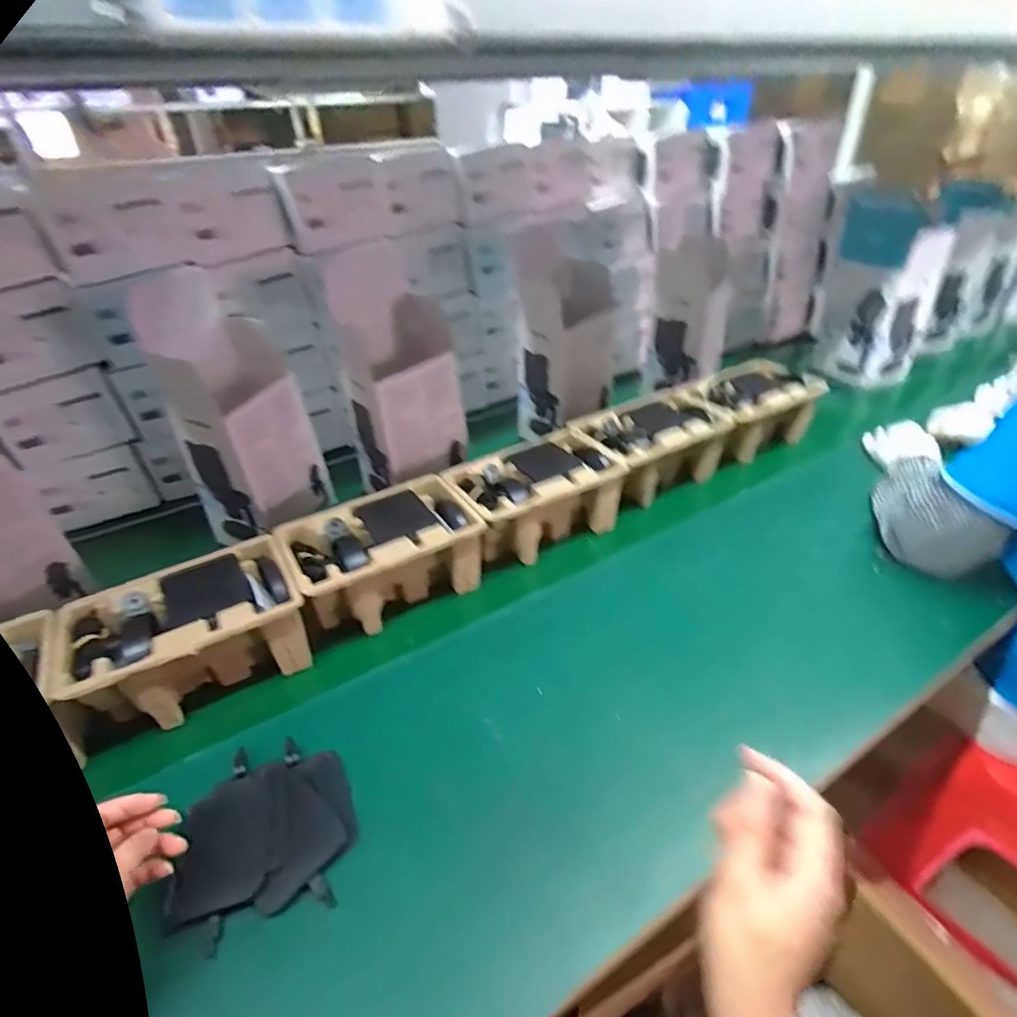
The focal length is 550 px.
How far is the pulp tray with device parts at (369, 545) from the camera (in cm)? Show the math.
Edges: (301, 594), (479, 514)
True size ≈ 24.9 cm
Size in pixels = sqrt((479 - 301)^2 + (594 - 514)^2) = 195 px
Depth = focal length * true size / size in pixels = 550 * 24.9 / 195 = 70.2 cm
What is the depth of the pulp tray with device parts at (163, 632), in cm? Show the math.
Edges: (47, 691), (303, 602)
True size ≈ 30.4 cm
Size in pixels = sqrt((303 - 47)^2 + (691 - 602)^2) = 271 px
Depth = focal length * true size / size in pixels = 550 * 30.4 / 271 = 61.7 cm
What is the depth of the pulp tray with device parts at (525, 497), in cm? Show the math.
Edges: (485, 535), (628, 472)
True size ≈ 22.4 cm
Size in pixels = sqrt((628 - 485)^2 + (535 - 472)^2) = 156 px
Depth = focal length * true size / size in pixels = 550 * 22.4 / 156 = 79.0 cm
